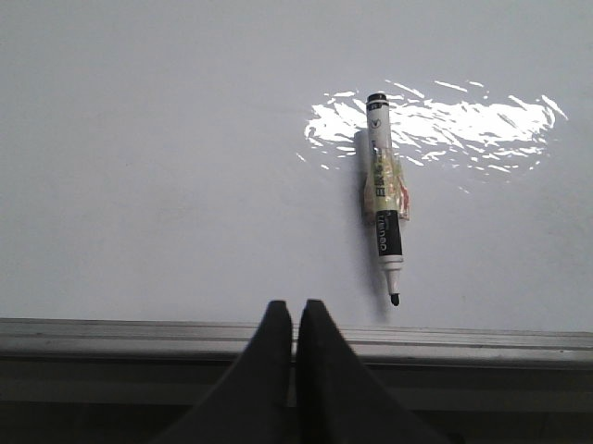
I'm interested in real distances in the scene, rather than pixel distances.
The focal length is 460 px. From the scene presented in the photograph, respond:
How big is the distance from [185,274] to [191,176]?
0.07m

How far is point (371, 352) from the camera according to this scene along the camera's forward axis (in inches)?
10.95

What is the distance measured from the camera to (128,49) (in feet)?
1.07

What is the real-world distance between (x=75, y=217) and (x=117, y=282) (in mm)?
50

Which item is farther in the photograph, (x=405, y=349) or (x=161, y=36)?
(x=161, y=36)

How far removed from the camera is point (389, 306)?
289 millimetres

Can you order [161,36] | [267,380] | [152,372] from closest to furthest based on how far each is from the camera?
[267,380]
[152,372]
[161,36]

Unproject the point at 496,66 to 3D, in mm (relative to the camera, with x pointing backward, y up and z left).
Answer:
(-347, 104, -150)

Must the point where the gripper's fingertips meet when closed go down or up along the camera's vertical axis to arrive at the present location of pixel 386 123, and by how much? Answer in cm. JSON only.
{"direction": "up", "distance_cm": 8.6}

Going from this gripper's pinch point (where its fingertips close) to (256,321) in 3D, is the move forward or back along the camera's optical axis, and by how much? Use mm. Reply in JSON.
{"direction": "forward", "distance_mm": 163}

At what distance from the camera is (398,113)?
12.95 inches

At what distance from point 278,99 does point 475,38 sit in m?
0.16

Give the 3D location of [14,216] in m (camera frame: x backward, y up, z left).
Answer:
(-0.288, -0.008, 0.176)

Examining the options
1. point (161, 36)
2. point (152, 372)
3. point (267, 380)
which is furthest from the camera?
point (161, 36)

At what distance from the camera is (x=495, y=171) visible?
1.064ft

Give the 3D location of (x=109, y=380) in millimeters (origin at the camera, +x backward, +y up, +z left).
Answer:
(-273, -105, 111)

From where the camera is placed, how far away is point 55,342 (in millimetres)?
265

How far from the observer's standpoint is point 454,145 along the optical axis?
1.069ft

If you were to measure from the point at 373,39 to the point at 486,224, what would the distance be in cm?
15.9

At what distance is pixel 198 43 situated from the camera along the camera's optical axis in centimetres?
33.3

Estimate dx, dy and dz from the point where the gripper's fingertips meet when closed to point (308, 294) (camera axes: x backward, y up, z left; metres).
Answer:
(-0.170, -0.024, -0.007)

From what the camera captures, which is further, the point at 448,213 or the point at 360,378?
the point at 448,213

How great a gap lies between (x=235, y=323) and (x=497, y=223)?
0.615 feet

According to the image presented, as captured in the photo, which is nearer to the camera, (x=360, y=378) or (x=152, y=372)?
(x=360, y=378)

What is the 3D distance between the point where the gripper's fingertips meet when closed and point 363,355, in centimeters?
17.7

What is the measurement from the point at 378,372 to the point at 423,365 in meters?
0.03

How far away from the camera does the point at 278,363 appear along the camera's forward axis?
83mm
